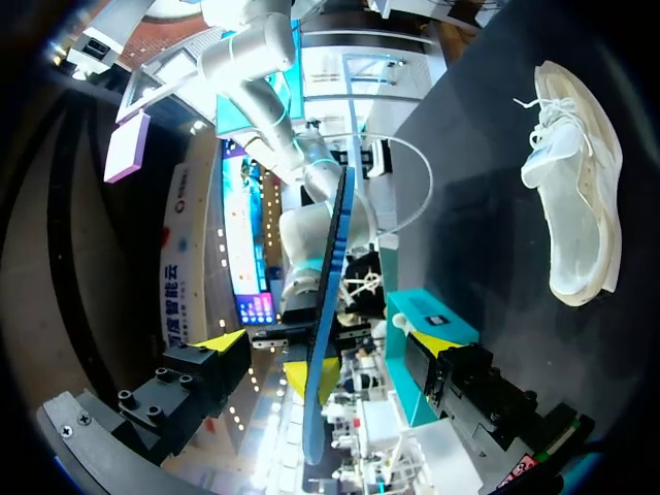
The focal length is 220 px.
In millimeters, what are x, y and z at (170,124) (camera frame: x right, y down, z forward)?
(-3474, -2831, 3241)

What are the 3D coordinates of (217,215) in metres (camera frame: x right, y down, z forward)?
(-3.233, -1.093, 5.716)

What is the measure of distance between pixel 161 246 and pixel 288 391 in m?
5.687

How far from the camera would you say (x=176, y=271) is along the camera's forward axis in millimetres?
4651

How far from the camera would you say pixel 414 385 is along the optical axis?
2.003 feet

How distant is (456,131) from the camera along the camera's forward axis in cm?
40.6

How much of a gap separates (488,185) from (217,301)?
6670 millimetres

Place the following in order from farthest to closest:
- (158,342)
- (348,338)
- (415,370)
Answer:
1. (158,342)
2. (348,338)
3. (415,370)

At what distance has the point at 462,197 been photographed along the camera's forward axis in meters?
0.445

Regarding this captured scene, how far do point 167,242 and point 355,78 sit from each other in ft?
18.212

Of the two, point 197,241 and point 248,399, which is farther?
point 248,399

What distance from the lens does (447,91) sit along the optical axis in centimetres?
38.3

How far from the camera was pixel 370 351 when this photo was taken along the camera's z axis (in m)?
3.098

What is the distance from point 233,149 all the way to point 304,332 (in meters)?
6.768

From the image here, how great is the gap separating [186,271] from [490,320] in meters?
5.888

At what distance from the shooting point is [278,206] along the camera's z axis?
20.000ft

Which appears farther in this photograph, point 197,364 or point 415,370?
point 415,370

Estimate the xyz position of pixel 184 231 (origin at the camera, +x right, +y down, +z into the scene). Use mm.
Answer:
(-3643, -533, 4645)

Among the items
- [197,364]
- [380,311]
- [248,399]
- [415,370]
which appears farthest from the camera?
[248,399]

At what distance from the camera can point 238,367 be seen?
0.085m

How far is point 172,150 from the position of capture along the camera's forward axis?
13.150 ft

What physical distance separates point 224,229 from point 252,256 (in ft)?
3.932

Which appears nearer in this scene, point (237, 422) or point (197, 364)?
point (197, 364)
